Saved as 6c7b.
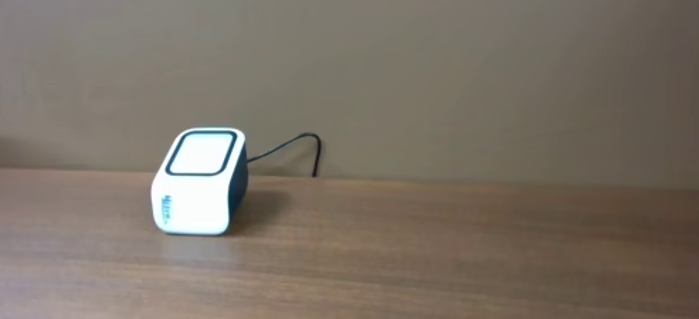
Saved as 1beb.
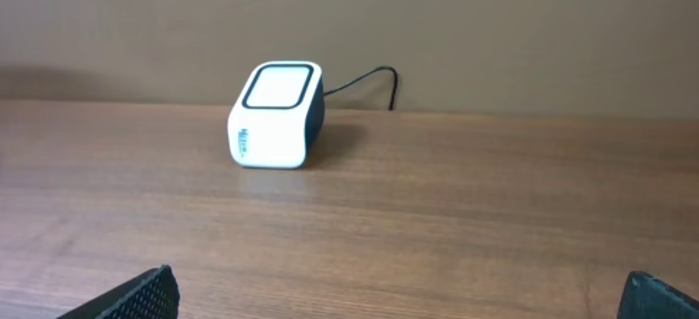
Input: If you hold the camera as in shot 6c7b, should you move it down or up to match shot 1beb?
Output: down
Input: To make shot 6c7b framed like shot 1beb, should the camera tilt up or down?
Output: down
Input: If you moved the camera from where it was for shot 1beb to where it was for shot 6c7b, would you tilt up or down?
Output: up
